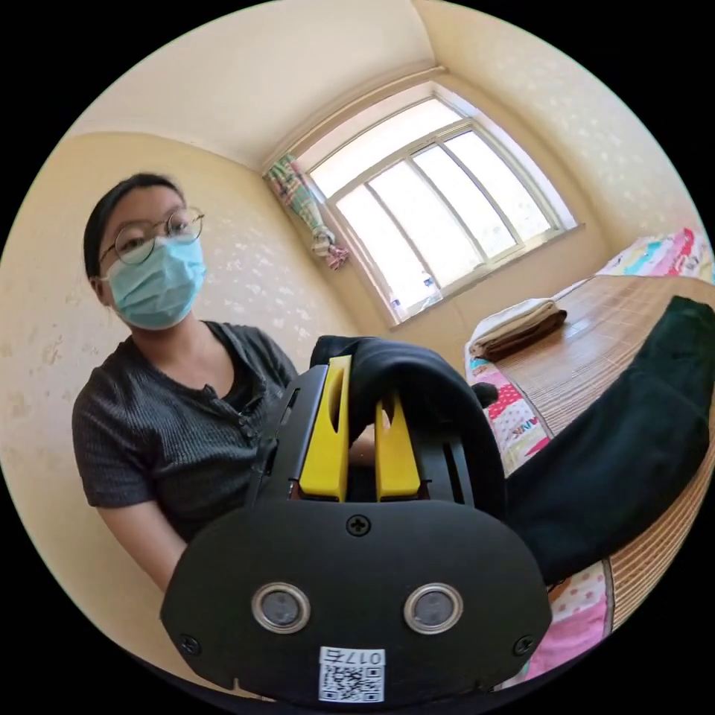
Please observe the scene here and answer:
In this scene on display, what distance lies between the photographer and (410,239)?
6.169 feet

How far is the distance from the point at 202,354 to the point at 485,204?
8.250ft

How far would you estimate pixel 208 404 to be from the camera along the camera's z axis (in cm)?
31.6

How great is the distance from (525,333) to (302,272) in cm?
171.1

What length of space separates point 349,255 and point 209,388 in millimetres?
2005

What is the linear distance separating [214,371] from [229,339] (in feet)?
0.272

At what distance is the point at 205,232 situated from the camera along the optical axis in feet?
2.966

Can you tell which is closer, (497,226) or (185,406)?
(185,406)

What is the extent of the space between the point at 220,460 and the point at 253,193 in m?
2.455

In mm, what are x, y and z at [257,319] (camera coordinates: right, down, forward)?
(-553, -257, 1068)

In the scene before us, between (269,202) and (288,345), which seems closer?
(288,345)

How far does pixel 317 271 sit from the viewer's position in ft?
6.486

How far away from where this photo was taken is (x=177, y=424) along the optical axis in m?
0.258

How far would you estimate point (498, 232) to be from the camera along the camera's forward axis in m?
1.527

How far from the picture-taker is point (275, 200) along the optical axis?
1.896 metres

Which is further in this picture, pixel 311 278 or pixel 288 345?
pixel 311 278

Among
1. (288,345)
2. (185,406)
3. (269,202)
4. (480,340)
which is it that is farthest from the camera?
(269,202)

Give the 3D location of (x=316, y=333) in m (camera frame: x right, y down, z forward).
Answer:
(-0.306, -0.242, 1.530)

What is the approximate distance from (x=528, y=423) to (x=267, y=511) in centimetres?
60.0

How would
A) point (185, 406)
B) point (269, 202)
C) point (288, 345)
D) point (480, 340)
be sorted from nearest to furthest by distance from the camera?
1. point (185, 406)
2. point (480, 340)
3. point (288, 345)
4. point (269, 202)

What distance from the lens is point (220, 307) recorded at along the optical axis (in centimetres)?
86.3

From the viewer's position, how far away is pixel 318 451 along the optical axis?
70 mm

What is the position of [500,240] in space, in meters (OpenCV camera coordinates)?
(1.404, -1.229, 1.548)
